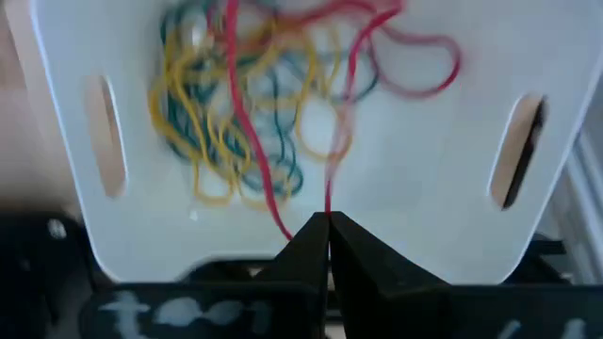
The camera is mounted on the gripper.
Estimate how far from the lens the point at x=84, y=292 is.
A) 13.3 inches B) 21.1 inches C) 8.4 inches
C
How far does the camera sit from the point at x=564, y=176?
A) 7.4 inches B) 31.3 inches C) 15.2 inches
A
I want to know how far the white bin at x=424, y=189 is from the point at x=144, y=125.
A) 7.7 inches B) 3.9 inches C) 2.8 inches D) 5.5 inches
A
Please verify whether the lens is less than 4.6 inches from the point at x=361, y=212.
A) Yes B) No
B
How far back is the white bin at x=424, y=189 relative to the point at x=353, y=30, as seen by the camera?
A) 3.7 inches B) 1.7 inches
B
Tell me the distance between the camera and the point at x=144, y=125.
A) 7.5 inches B) 3.6 inches
A
